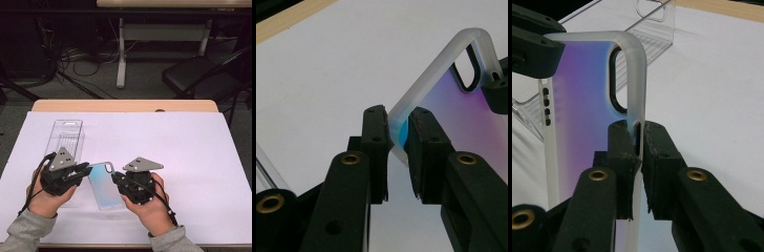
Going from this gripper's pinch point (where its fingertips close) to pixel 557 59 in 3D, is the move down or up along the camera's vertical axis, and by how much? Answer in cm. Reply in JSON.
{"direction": "up", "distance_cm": 4.0}

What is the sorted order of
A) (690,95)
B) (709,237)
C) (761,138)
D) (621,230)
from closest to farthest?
(709,237) → (621,230) → (761,138) → (690,95)

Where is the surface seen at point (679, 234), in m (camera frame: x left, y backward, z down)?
(-0.013, -0.074, 0.035)

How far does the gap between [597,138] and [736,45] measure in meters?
0.309

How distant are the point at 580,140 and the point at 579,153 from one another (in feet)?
0.034

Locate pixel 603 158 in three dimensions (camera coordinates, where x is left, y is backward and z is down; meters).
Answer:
(0.013, -0.083, 0.012)

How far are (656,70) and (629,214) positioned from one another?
27.5cm

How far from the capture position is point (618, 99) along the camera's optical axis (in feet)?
0.987

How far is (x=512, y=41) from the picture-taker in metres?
0.102

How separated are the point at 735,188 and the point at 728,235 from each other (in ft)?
0.591

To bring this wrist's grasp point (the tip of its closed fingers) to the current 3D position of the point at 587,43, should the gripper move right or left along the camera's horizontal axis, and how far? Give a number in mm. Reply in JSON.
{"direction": "left", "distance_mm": 18}

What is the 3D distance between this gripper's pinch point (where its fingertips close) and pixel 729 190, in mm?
140

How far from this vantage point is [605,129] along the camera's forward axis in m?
0.110

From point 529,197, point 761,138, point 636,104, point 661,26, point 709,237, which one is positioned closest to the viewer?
point 709,237

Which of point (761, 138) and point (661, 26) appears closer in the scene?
point (761, 138)

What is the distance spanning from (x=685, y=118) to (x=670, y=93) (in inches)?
1.71

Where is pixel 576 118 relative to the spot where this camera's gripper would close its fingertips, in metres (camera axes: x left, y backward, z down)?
(0.030, -0.005, -0.013)

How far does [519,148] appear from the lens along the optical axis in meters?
0.260

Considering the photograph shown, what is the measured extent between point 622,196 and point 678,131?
0.190 meters

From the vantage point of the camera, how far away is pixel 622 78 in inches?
12.76

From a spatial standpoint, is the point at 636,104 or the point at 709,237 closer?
the point at 709,237

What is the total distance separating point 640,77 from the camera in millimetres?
78

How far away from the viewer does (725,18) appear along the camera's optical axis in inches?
15.67

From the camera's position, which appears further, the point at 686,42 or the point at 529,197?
the point at 686,42

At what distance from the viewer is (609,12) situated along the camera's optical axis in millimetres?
458

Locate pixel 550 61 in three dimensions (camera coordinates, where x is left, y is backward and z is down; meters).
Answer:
(0.045, -0.112, -0.033)

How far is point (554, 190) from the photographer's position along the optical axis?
6.23 inches
